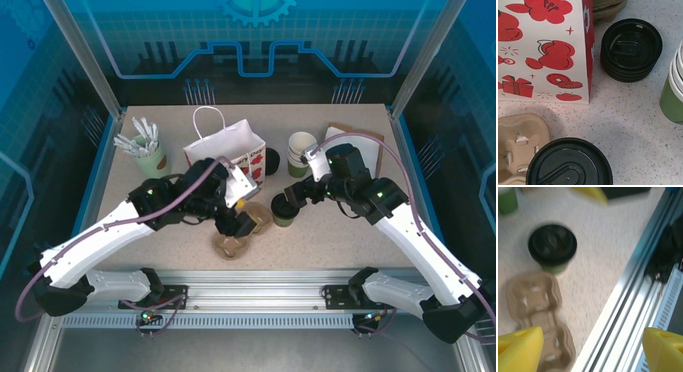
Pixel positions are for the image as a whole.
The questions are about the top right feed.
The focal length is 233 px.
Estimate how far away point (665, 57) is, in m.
0.40
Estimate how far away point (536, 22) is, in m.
0.21
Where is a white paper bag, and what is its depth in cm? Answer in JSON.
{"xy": [503, 28], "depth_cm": 22.2}
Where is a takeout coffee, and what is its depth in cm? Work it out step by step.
Pixel: (569, 182)
Edge pixels: (526, 183), (612, 183)
Size in pixels = 612 − 526 = 86 px
Real size ≈ 8.7 cm
Distance = focal length × real size ÷ size in pixels = 233 × 8.7 ÷ 86 = 23.6 cm
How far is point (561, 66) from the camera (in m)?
0.28
